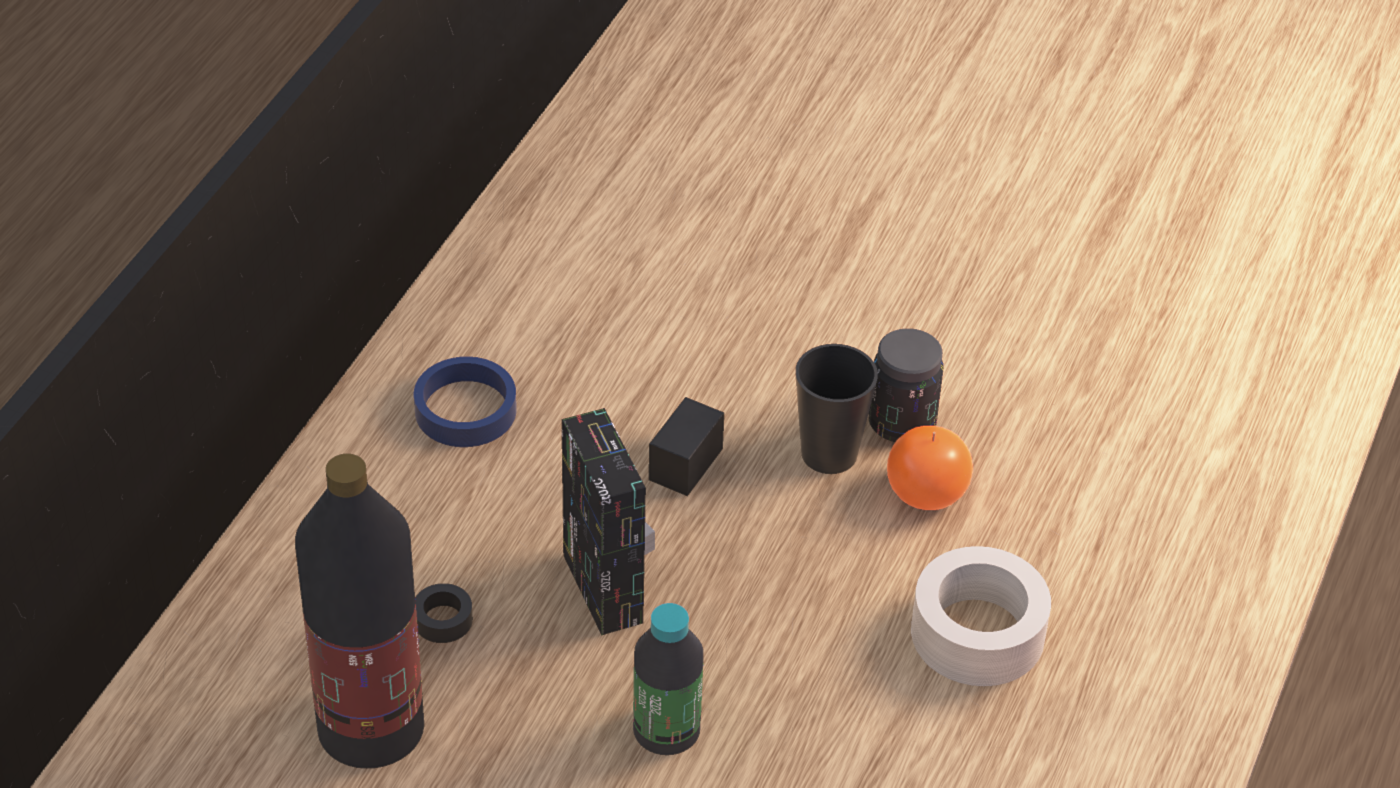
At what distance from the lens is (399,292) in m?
2.882

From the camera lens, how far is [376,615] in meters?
2.074

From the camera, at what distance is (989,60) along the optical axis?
2.875 metres

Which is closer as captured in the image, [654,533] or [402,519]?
[402,519]

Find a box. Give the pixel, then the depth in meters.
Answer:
(686,446), 2.400 meters

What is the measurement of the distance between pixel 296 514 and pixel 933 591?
0.567 m

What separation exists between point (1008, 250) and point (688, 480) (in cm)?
46.0

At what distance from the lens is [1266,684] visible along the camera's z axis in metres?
2.291

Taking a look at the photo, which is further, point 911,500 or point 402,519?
point 911,500

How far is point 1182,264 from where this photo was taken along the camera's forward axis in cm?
265.8

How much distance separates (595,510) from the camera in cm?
221.5

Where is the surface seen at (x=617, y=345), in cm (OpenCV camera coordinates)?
(-7.8, -4.6, 255.7)

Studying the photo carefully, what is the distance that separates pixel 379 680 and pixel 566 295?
23.06 inches

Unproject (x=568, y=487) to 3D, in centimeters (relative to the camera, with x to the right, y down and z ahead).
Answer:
(-11.1, 7.9, 228.6)

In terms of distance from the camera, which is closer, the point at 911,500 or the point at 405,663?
the point at 405,663

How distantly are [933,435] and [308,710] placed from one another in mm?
590

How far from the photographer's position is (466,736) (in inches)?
87.80

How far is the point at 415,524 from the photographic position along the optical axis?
2.392m
